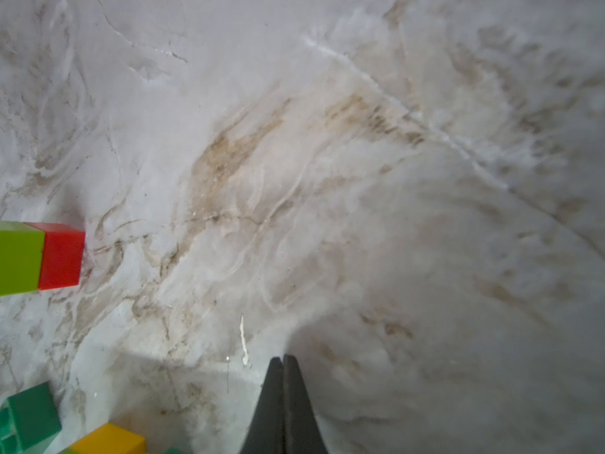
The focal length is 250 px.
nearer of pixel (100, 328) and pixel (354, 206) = Pixel (354, 206).
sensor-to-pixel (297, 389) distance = 7.7 cm.
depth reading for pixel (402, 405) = 8.5 cm.
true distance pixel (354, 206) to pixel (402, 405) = 6.2 cm.
